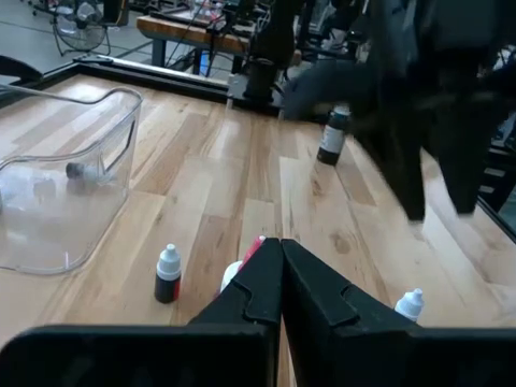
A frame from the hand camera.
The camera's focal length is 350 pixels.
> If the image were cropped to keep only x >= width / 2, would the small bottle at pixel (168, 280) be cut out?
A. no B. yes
B. yes
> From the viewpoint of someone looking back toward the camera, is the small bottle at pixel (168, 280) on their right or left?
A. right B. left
A. right
